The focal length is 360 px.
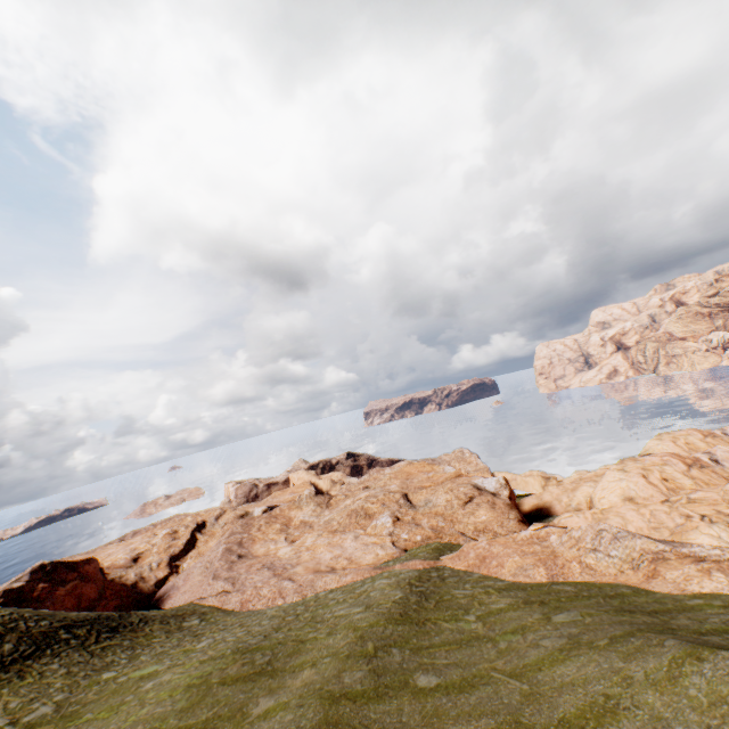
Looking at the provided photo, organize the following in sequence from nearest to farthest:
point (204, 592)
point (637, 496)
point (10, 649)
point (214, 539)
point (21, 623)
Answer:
point (10, 649)
point (21, 623)
point (637, 496)
point (204, 592)
point (214, 539)

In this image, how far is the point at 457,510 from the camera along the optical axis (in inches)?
1668

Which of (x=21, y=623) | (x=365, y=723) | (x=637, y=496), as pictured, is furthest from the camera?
(x=637, y=496)

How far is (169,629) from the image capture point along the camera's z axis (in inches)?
1040

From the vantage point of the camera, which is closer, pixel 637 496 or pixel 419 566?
pixel 419 566

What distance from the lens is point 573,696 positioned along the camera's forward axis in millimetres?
9750

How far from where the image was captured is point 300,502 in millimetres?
60000

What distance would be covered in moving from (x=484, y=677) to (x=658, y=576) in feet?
40.7

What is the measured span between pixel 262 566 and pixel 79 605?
18306mm

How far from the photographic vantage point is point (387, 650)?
15.0 meters

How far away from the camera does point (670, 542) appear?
20.0 m

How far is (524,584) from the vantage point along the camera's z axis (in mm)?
20984

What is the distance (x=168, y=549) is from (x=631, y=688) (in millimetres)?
63099

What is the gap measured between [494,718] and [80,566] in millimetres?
46879

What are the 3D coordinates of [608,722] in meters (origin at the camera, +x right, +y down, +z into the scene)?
(5.69, 8.34, 8.48)

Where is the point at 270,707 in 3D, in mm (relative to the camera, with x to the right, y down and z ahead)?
(-3217, 11755, 12477)

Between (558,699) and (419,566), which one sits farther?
(419,566)

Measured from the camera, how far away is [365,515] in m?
43.9

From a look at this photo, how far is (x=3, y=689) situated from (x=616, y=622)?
91.0ft

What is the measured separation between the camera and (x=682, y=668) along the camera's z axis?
28.2 feet

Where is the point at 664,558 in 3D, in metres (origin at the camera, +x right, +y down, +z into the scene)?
(15.66, 10.13, 19.02)

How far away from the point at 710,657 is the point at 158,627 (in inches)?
1250
